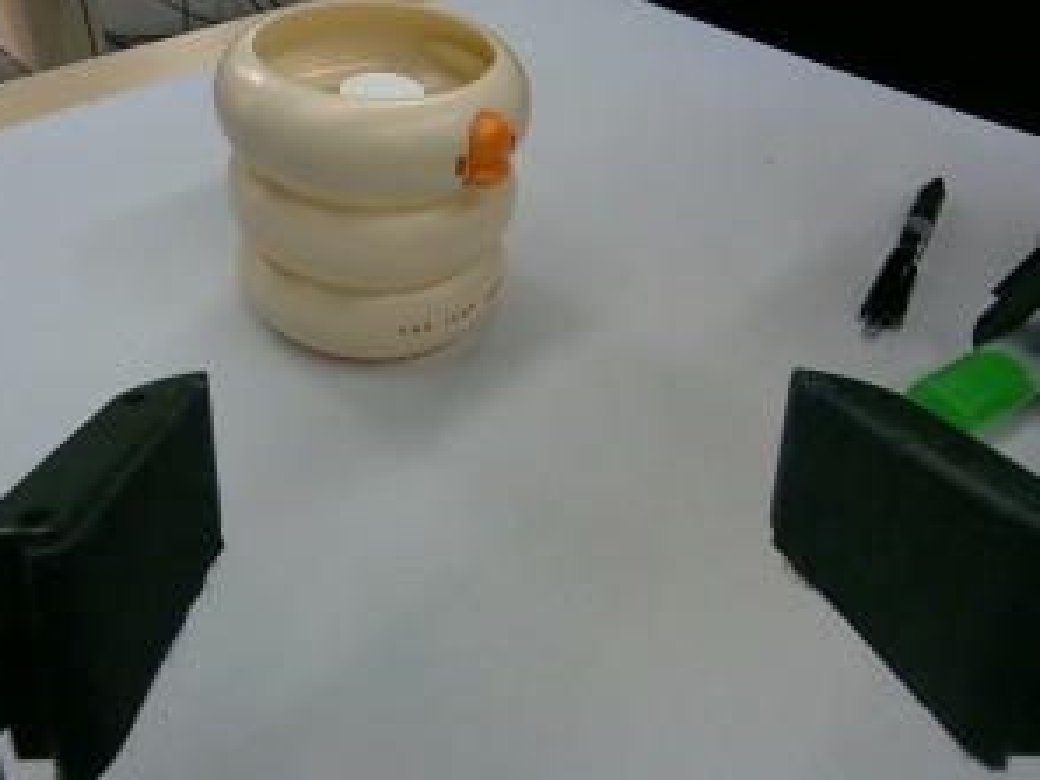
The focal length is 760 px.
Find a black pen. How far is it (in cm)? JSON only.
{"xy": [884, 313], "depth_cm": 30.9}
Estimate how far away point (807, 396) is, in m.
0.089
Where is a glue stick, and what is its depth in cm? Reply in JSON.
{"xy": [982, 386], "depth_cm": 26.8}
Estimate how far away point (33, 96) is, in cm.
45.0
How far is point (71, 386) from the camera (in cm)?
25.8
